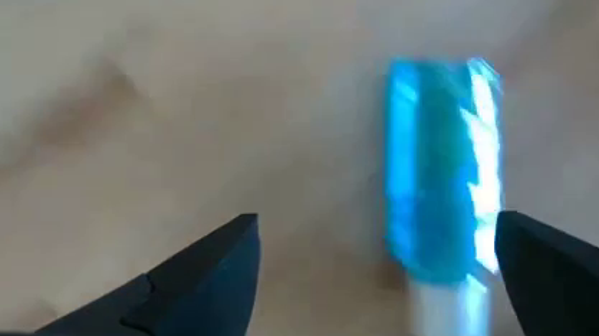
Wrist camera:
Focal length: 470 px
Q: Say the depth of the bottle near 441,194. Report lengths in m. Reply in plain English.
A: 0.126 metres, roughly.
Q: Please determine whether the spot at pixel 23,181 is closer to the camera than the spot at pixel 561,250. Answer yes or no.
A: no
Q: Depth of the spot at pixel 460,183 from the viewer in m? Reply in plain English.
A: The camera is 0.126 metres from the spot at pixel 460,183.
